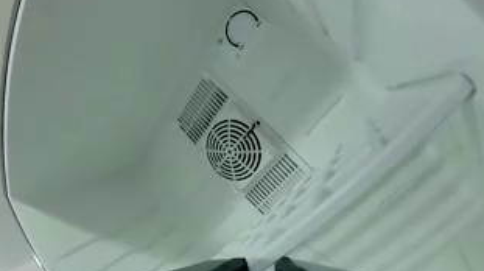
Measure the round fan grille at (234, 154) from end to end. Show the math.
True size ≈ 8.1 cm
Opposite edges: (234, 119), (234, 181)
Apparent size = 181 - 119 = 62 px
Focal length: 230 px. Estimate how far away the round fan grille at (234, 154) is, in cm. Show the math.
Distance = focal length × true size / apparent size = 230 × 8.1 / 62 = 30.0 cm
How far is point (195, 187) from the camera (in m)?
0.335
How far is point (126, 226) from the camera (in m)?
0.297
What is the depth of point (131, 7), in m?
0.179
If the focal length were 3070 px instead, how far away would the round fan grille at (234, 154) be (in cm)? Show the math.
Distance = focal length × true size / apparent size = 3070 × 8.1 / 62 = 401.1 cm
